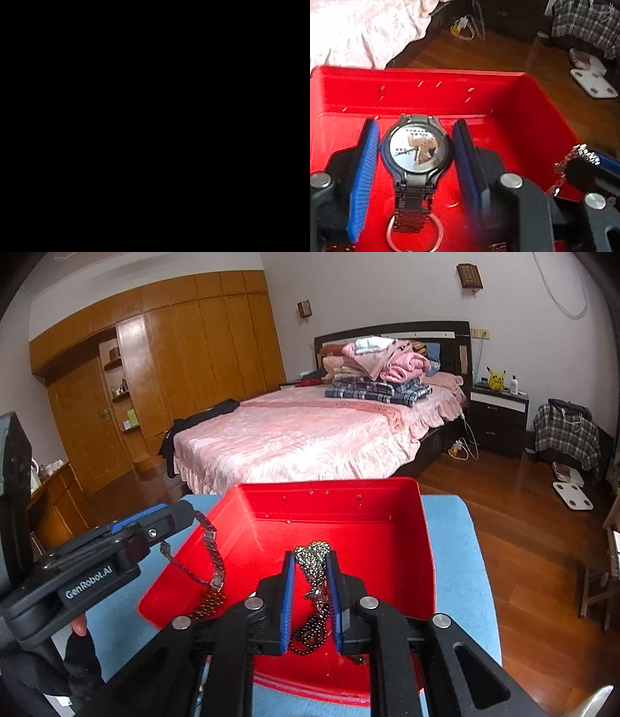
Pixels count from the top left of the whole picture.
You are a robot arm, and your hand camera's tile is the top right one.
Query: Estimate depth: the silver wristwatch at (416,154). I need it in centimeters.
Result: ~11.6 centimeters
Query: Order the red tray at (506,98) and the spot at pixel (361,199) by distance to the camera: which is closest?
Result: the spot at pixel (361,199)
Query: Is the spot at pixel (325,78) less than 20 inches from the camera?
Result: yes
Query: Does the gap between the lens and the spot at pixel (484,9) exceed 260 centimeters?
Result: no
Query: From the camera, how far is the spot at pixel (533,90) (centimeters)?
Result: ~32.2 centimeters
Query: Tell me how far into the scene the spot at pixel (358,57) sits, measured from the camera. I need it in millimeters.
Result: ~783 millimeters
